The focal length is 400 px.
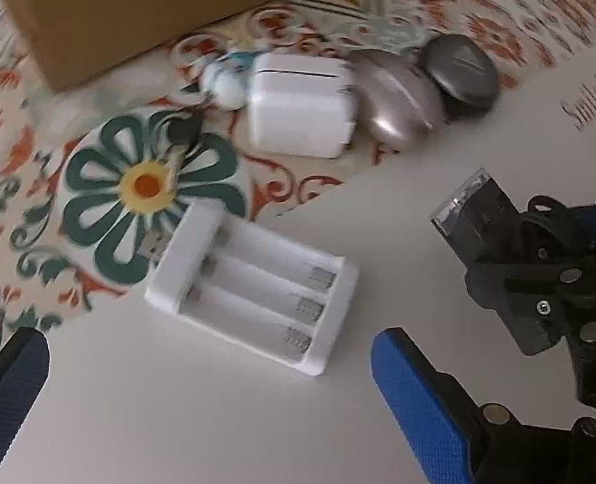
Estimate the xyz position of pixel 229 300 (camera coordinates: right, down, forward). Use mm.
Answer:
(-26, 23, 152)

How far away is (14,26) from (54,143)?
0.070 m

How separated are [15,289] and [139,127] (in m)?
0.104

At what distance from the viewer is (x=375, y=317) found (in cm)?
16.4

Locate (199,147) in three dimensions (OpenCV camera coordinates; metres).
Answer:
(-0.047, -0.046, 0.185)

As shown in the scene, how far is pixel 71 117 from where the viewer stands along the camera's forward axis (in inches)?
7.30

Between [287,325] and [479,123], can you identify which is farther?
[479,123]

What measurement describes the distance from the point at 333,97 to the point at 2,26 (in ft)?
0.917

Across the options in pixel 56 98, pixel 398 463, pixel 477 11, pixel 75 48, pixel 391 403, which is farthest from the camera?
pixel 477 11

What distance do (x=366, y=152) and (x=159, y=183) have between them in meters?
0.102

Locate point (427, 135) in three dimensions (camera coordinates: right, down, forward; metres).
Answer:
(0.063, -0.049, 0.177)

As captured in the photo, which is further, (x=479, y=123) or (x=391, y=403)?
(x=479, y=123)

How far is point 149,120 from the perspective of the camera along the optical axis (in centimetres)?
18.8

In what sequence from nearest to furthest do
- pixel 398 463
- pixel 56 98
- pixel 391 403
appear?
pixel 391 403 → pixel 398 463 → pixel 56 98

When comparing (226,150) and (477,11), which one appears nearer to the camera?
(226,150)

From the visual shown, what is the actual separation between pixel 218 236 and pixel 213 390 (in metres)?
0.063

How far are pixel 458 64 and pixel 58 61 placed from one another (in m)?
0.217

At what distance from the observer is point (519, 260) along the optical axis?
119 mm

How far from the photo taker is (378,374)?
0.369 ft

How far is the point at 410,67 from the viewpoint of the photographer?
0.602ft

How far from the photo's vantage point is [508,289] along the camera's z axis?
117mm

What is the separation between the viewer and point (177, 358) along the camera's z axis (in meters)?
0.149

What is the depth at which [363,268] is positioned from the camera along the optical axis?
0.562 ft
